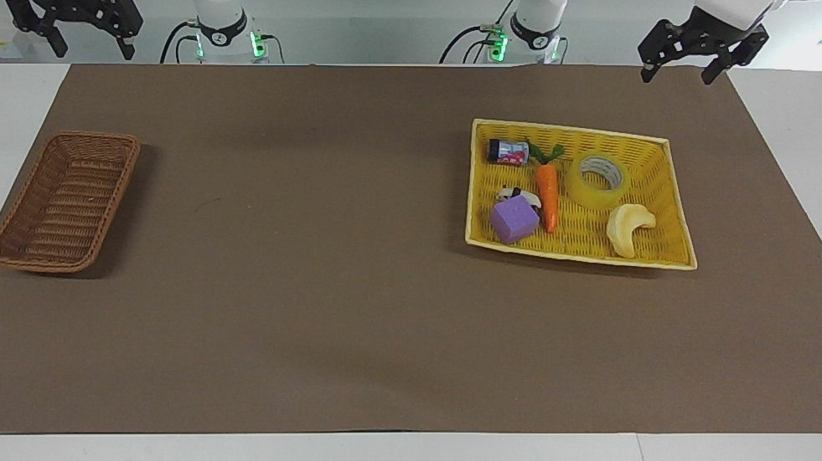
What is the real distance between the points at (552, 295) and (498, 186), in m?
0.233
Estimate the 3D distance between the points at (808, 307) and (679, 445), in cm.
37.5
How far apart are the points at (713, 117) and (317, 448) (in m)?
1.084
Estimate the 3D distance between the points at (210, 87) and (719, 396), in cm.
114.6
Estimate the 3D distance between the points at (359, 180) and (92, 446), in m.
0.621
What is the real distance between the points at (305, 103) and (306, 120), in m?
0.051
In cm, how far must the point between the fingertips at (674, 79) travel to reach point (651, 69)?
5.8
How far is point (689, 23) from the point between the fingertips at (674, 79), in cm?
11.3
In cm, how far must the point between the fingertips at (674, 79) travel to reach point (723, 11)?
20.5
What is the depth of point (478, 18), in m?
1.929
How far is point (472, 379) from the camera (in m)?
0.826
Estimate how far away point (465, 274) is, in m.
0.933
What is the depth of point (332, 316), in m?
0.883
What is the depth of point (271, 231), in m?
0.980
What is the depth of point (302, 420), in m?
0.789
